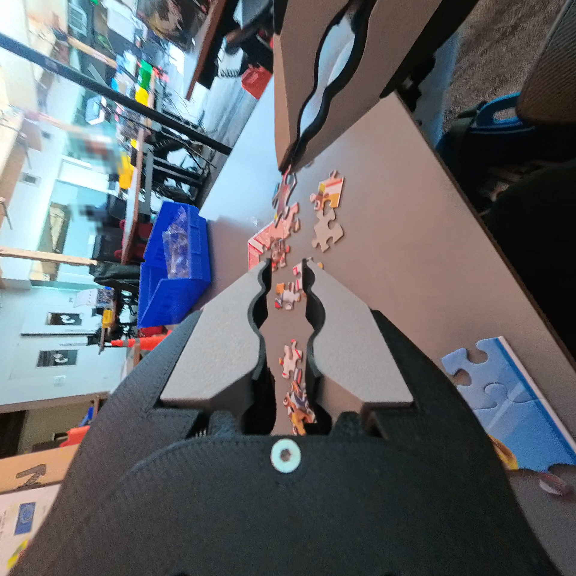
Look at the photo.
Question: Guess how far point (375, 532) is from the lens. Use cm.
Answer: 4.0 centimetres from the camera.

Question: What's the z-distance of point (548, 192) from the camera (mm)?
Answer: Close to 250 millimetres.

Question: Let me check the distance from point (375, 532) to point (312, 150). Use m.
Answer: roughly 0.162 metres

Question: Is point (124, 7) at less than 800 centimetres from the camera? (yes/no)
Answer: Yes

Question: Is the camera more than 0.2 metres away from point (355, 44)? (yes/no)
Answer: No

